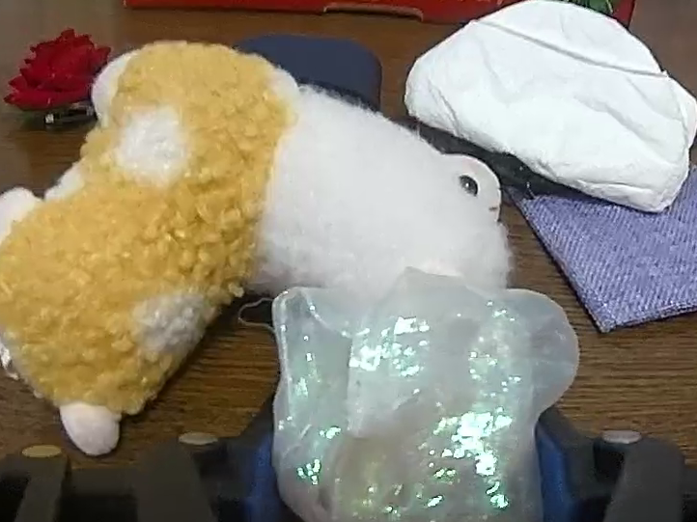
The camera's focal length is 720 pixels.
To bring the purple cloth pouch seen at (649, 244) to the dark blue case seen at (320, 66), is the motion to the right or to the left in the image?

left

Is the white pouch seen at (552, 109) narrow enough to fit between fingers that open to 20 cm? (yes/no)

Yes

From the camera's view, to reach the white pouch seen at (552, 109), which way must the crumpled iridescent plastic bag seen at (407, 408) travel horizontally?

right

Is the white pouch seen at (552, 109) supposed to come closer to the camera or go farther from the camera to get to the crumpled iridescent plastic bag seen at (407, 408)?

closer

In camera depth, does carrying the dark blue case seen at (320, 66) to the crumpled iridescent plastic bag seen at (407, 408) take it farther from the lens or closer to the lens?

closer

If the purple cloth pouch seen at (649, 244) is the reference, is the crumpled iridescent plastic bag seen at (407, 408) farther from the camera or closer?

closer

Which way does the purple cloth pouch seen at (649, 244) have to go in the picture to reach the white pouch seen at (552, 109)? Up or down?

up

